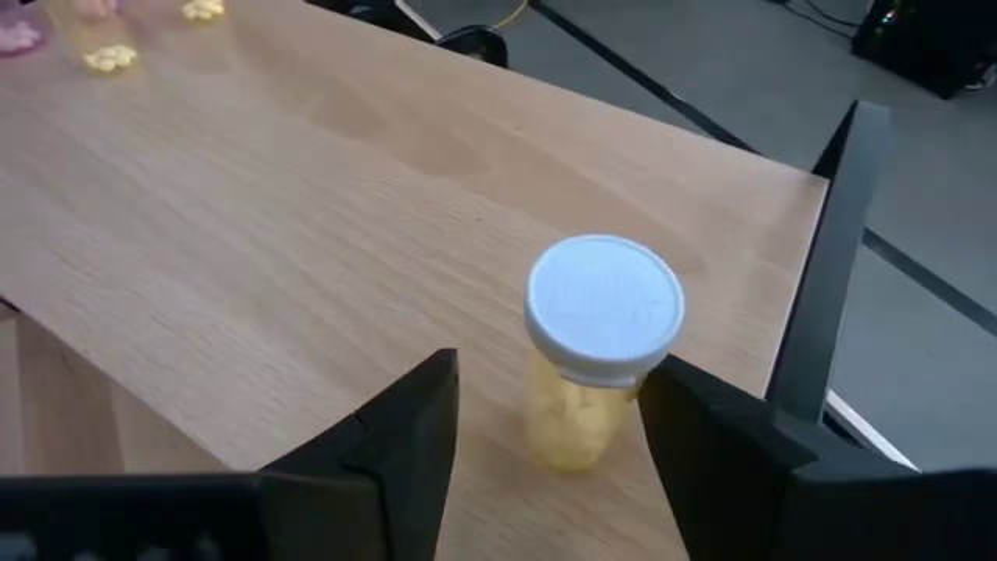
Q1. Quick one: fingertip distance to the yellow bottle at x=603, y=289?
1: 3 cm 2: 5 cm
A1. 1

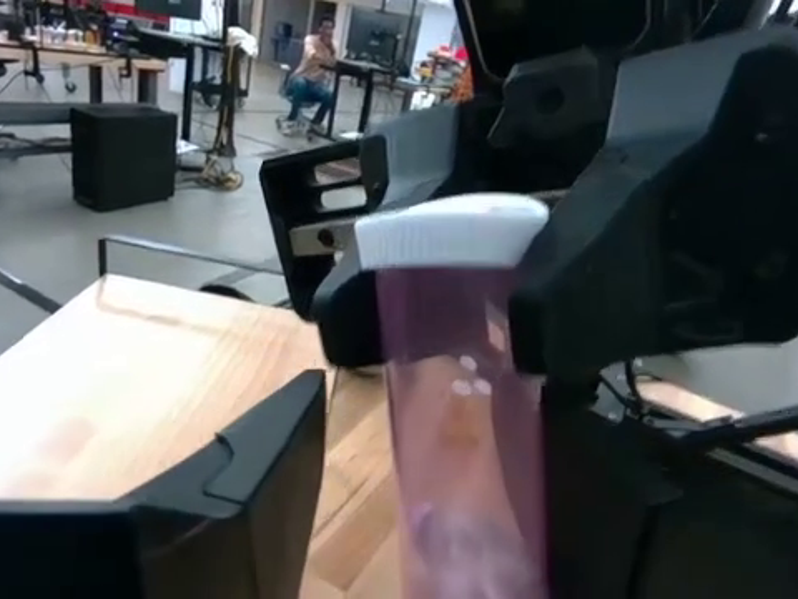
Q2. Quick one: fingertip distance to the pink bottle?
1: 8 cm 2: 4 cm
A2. 2

